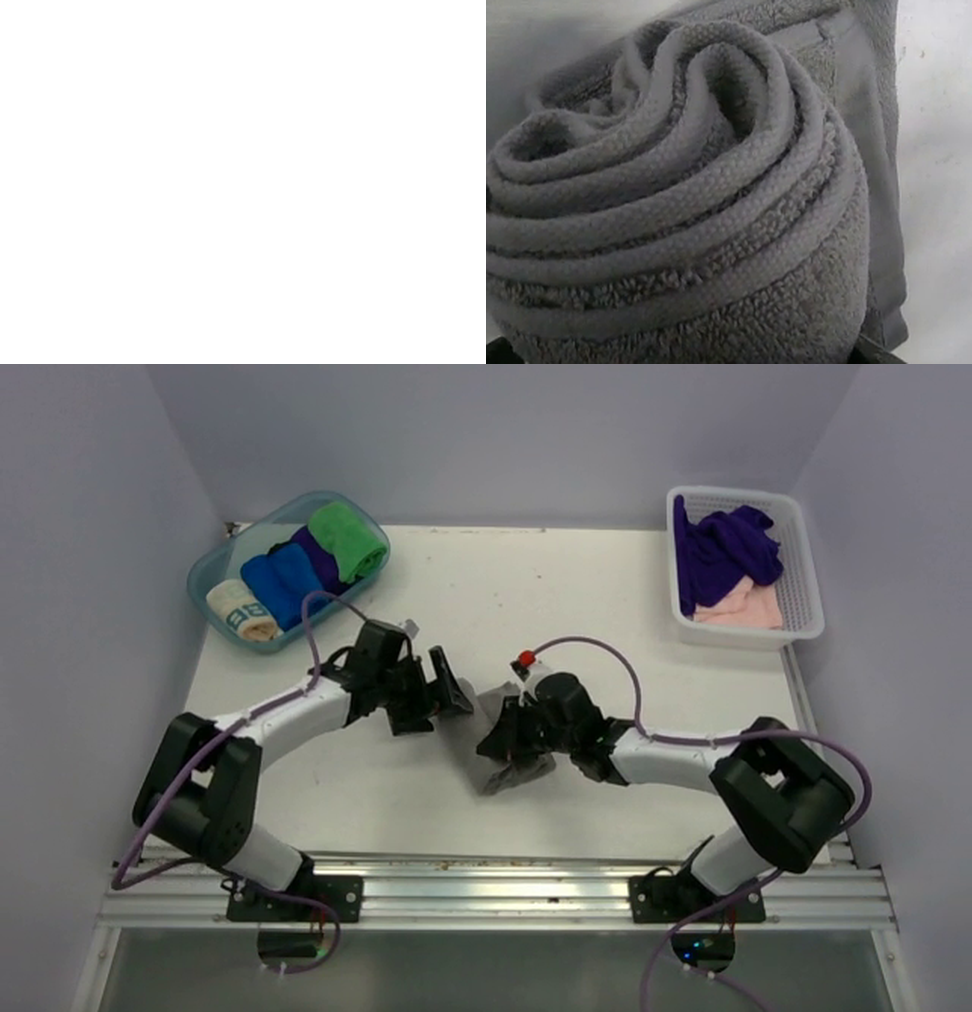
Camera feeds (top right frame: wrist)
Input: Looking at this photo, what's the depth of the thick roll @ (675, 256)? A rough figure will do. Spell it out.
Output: Four inches
